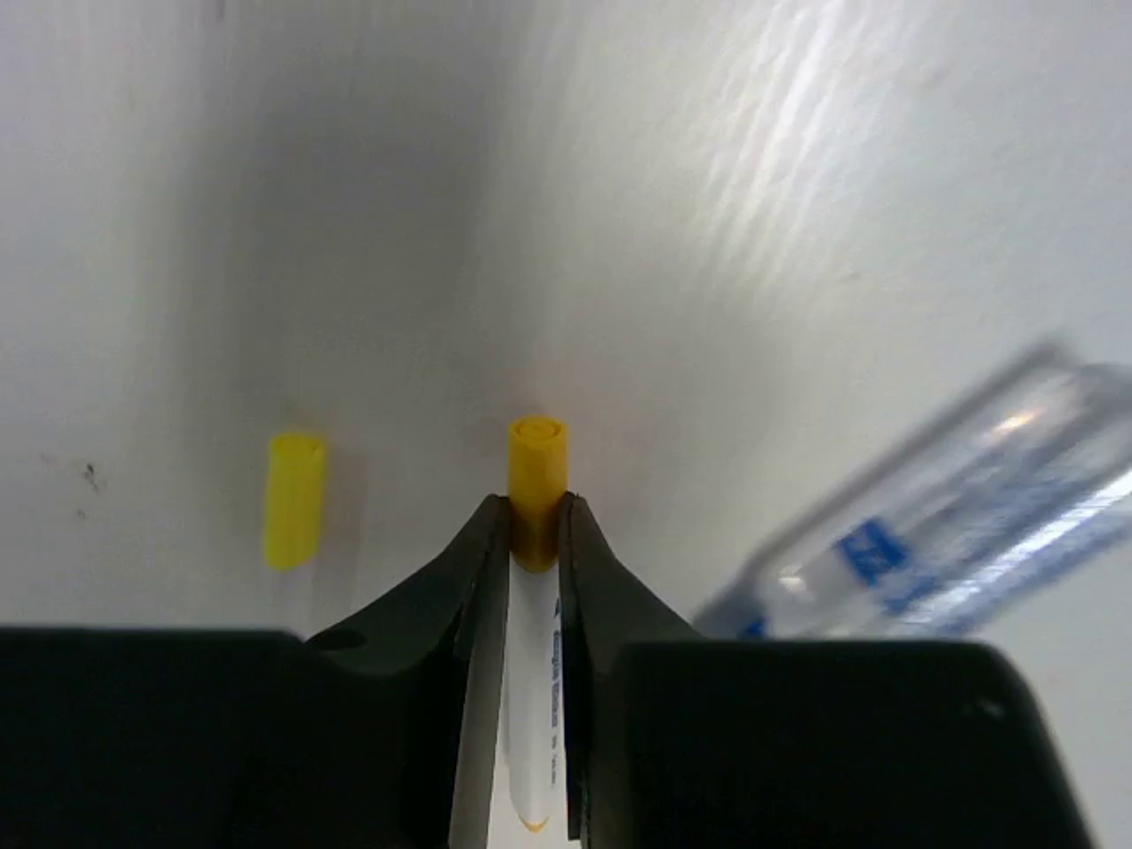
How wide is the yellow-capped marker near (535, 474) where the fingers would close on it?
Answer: 1 centimetre.
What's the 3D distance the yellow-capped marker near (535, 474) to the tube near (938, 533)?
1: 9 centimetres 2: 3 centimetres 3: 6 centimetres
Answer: 1
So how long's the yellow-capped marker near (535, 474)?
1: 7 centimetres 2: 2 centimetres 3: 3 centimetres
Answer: 3
